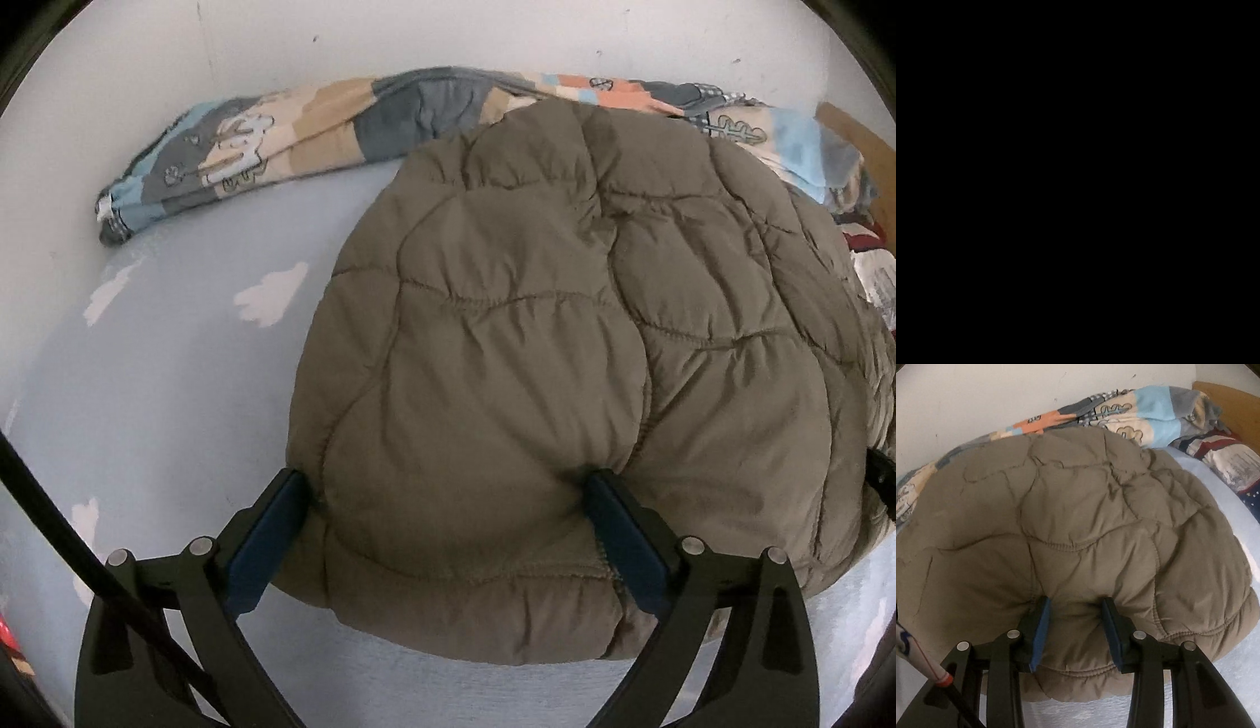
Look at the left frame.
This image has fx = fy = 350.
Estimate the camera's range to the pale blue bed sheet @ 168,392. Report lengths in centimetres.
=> approx. 21.9 cm
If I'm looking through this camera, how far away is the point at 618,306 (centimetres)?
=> approx. 11.6 cm
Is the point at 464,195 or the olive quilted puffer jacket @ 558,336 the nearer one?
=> the olive quilted puffer jacket @ 558,336
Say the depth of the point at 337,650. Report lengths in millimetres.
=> approx. 122 mm
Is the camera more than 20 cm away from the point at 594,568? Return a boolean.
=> false
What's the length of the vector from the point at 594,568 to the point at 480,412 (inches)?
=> approx. 2.4 in
